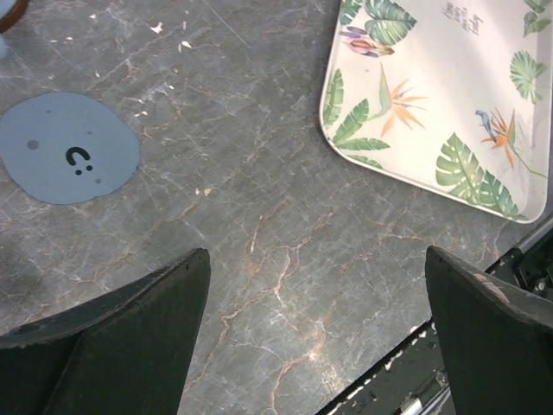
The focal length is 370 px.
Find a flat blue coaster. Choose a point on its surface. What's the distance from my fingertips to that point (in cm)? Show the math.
Where the fingertips would meet: pixel (315, 255), depth ≈ 14.9 cm
Flat blue coaster: pixel (66, 148), depth ≈ 26.8 cm
Forward = object depth - fingertip depth = 26.8 - 14.9 = 11.9 cm
Right of the fingertips ≈ -18.2 cm
Down from the fingertips ≈ -6.2 cm
Total distance = sqrt(forward^2 + right^2 + down^2) = sqrt(11.9^2 + (-18.2)^2 + (-6.2)^2) = 22.6 cm
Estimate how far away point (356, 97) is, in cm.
37.3
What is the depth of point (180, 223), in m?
0.294
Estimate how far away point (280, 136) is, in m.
0.340
